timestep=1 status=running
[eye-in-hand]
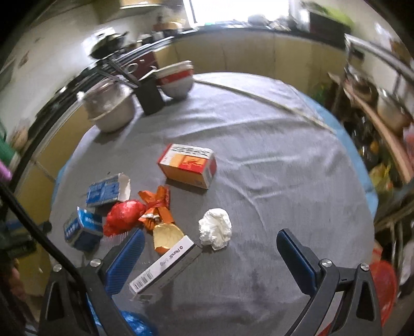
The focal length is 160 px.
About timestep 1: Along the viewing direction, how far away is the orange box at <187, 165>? 23.3 cm
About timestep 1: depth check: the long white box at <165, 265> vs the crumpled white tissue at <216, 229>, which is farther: the crumpled white tissue
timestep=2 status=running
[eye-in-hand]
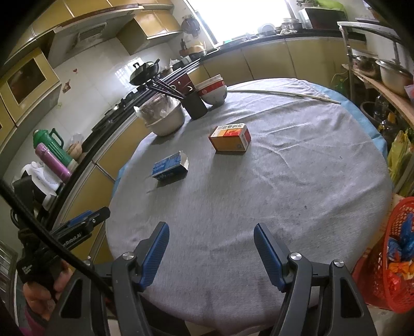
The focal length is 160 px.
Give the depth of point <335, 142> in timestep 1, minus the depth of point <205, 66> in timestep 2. -104.9 cm
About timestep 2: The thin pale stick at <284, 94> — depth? 44.0 cm
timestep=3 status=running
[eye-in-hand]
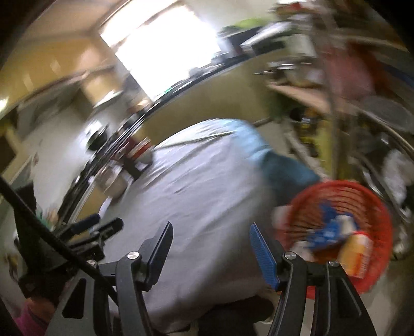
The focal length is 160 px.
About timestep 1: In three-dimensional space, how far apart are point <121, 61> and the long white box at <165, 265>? 99.5 cm
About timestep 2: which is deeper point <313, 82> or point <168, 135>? point <313, 82>
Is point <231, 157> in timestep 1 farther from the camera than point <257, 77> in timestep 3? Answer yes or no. no
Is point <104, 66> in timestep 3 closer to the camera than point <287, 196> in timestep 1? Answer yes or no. no
